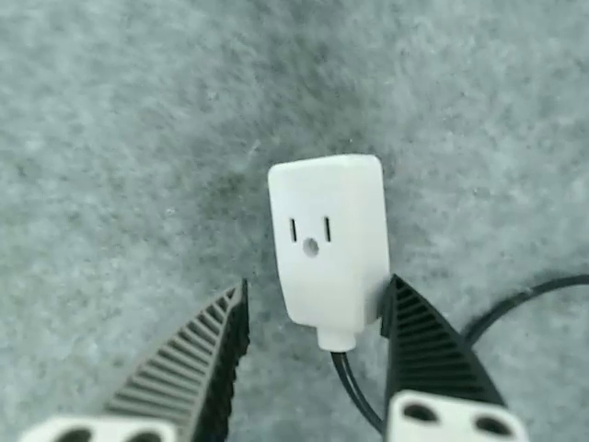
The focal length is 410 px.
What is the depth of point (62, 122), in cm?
12.5
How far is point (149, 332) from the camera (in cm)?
13.0
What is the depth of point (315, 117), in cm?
13.6
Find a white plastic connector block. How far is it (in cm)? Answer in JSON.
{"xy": [328, 198], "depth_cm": 11.3}
